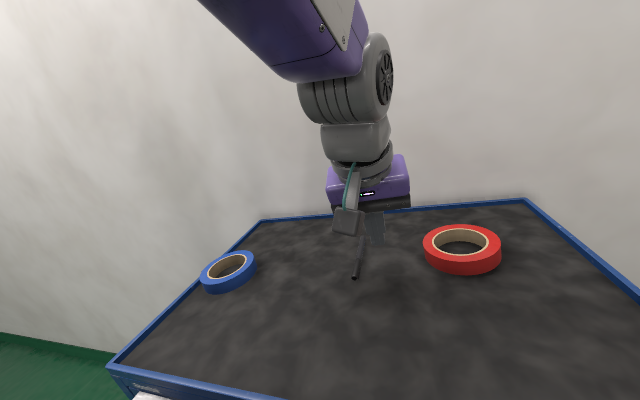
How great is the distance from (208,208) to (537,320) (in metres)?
0.819

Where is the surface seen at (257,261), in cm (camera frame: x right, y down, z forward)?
(-14.1, 13.9, 53.9)

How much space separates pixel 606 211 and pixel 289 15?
71.7 cm

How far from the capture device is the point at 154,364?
1.125 ft

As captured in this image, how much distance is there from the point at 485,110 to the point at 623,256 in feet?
1.446

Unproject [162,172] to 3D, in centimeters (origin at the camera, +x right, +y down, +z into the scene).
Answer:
(-52.1, -9.1, 78.9)

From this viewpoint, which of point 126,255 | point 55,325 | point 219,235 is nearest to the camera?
point 219,235

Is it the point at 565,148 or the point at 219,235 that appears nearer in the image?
the point at 565,148

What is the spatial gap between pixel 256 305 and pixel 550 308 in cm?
40.8

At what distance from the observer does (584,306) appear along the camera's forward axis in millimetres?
282

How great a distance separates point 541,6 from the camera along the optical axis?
40.0cm

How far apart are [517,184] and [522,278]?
0.268 metres

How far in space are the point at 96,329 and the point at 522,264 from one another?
211.1cm

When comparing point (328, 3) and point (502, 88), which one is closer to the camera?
point (328, 3)

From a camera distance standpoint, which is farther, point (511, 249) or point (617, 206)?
point (617, 206)

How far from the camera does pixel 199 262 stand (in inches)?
36.30

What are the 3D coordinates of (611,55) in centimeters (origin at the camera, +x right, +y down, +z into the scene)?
(48.9, -24.2, 40.0)

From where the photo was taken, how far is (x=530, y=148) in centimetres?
48.3

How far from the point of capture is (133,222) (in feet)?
3.075

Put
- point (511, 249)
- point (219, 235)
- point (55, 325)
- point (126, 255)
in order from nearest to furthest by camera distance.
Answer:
point (511, 249) < point (219, 235) < point (126, 255) < point (55, 325)

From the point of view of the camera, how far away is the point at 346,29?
0.145 meters

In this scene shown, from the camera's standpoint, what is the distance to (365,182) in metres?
0.255

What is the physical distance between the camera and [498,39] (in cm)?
43.1
